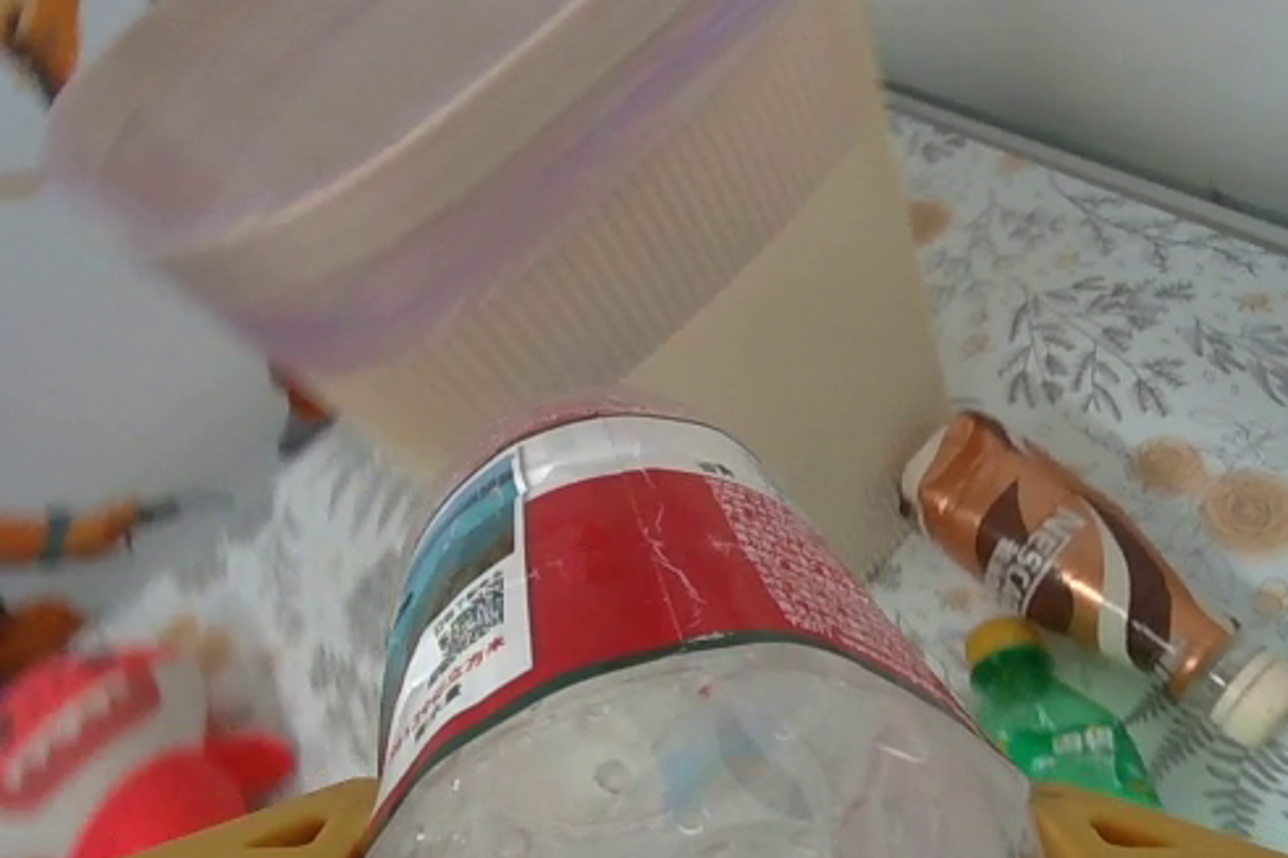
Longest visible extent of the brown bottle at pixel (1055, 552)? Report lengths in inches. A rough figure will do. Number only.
6

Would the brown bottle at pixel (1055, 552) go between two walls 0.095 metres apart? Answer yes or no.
Yes.

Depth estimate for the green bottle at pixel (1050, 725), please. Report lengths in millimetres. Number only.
352

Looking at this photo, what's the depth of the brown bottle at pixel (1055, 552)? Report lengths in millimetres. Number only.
388

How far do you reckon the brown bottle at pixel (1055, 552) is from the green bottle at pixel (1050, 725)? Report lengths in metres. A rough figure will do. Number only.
0.07

